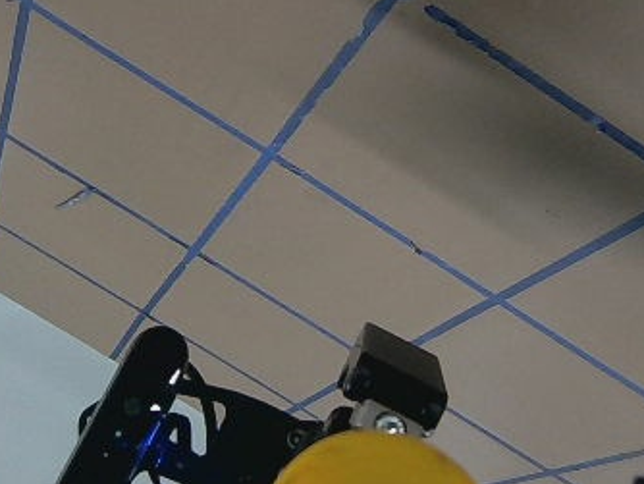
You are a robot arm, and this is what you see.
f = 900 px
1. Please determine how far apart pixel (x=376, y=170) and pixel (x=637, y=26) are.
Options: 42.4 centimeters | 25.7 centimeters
25.7 centimeters
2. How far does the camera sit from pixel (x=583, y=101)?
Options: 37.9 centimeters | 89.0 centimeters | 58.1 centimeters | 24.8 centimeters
58.1 centimeters
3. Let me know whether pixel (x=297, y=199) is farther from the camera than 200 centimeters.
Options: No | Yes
No
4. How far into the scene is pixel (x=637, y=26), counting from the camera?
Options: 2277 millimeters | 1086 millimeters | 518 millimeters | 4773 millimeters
518 millimeters
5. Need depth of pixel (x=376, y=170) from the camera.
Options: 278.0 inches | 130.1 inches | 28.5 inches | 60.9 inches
28.5 inches
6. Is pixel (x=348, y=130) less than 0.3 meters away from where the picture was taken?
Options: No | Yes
No
